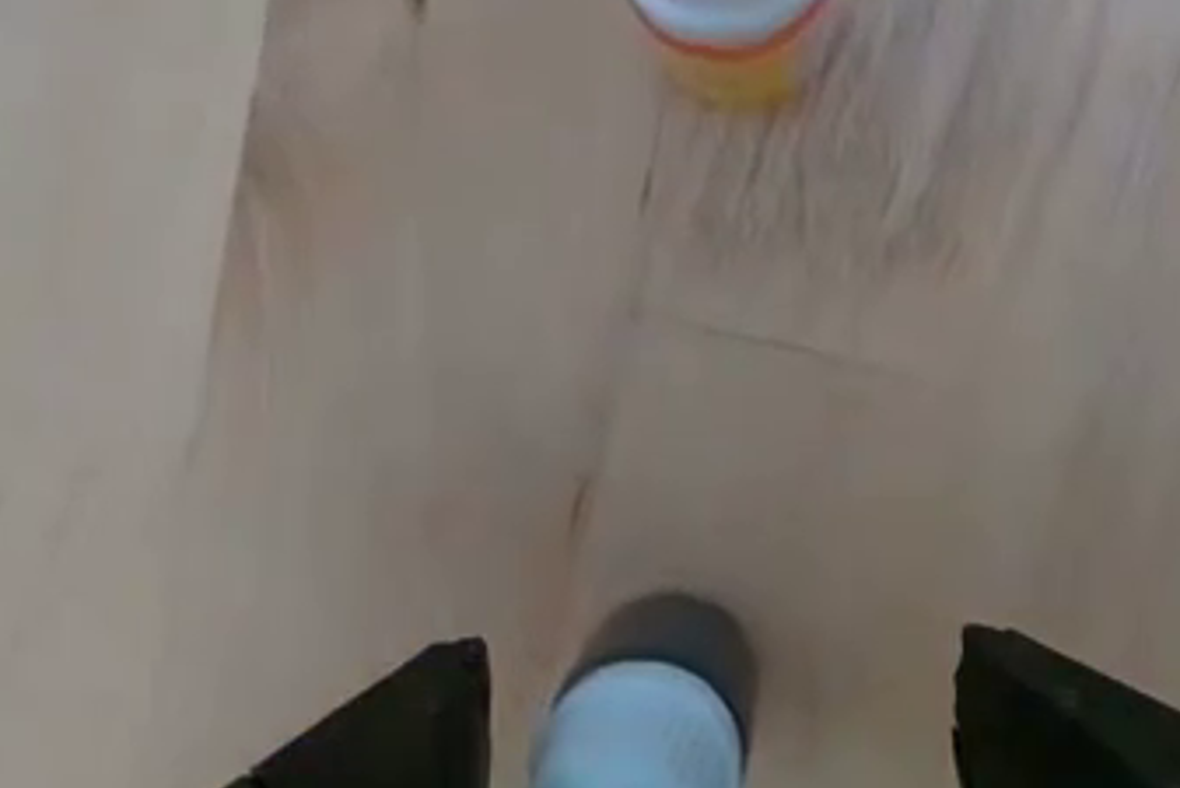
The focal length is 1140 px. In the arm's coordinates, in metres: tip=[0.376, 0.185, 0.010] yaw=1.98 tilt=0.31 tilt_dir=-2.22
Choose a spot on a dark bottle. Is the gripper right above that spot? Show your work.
Dark bottle: at (642, 751)
Going straight down, the gripper lands at: (713, 660)
Offset right in the image ≈ -0.004 m
Offset up in the image ≈ -0.002 m
Image right, in the arm's axes = (cos(yaw), sin(yaw)) = (cos(1.98), sin(1.98)) = (-0.398, 0.917)
Image up, in the arm's axes = (-sin(yaw), cos(yaw)) = (-0.917, -0.398)
Move = offset right · image right + offset up · image up = -0.004 · (-0.398, 0.917) + (-0.002) · (-0.917, -0.398) = (0.003, -0.003) m
Goal = tip + move = (0.376, 0.185) + (0.003, -0.003) = (0.379, 0.182) m
Length of the move = √(0.003² + (-0.003)²) = 0.004 m
Lined up (within 0.02 m)? 0.004 < 0.02, so yes
